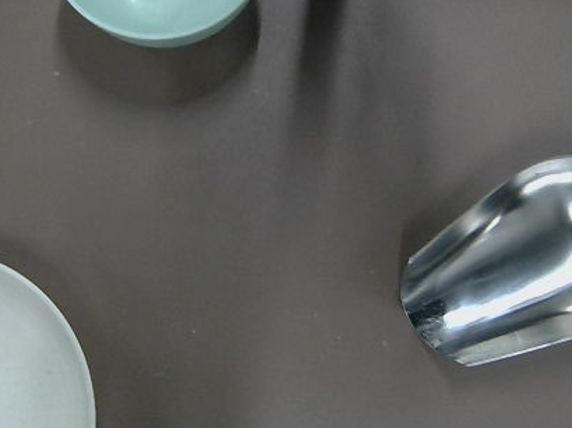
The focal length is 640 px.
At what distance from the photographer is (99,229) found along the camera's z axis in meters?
0.403

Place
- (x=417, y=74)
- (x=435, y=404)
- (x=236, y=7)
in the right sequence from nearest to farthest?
(x=236, y=7), (x=435, y=404), (x=417, y=74)

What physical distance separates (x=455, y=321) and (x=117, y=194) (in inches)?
8.65

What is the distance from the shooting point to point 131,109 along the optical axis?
0.414 metres

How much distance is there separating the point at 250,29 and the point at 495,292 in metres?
0.225

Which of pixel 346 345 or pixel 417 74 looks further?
pixel 417 74

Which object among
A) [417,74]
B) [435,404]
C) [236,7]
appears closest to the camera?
[236,7]

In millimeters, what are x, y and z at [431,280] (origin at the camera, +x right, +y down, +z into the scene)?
(85, 39, 388)

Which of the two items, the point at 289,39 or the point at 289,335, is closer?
the point at 289,335

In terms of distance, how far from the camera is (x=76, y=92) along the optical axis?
0.414m

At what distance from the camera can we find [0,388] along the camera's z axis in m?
0.387

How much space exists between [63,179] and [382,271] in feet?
0.689

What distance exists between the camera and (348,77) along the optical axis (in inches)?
16.58

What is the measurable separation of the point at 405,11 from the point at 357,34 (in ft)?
0.118

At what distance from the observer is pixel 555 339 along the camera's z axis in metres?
0.376

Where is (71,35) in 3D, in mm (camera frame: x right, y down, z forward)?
(-144, -120, 419)

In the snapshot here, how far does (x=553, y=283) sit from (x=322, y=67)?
192mm

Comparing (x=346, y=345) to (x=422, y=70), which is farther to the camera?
(x=422, y=70)

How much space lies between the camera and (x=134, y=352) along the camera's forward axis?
0.394 meters

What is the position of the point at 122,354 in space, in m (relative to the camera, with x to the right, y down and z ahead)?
(-0.100, 0.085, 0.394)

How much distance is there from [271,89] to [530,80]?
16.9 cm

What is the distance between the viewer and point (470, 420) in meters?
0.394

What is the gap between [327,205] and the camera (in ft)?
1.342
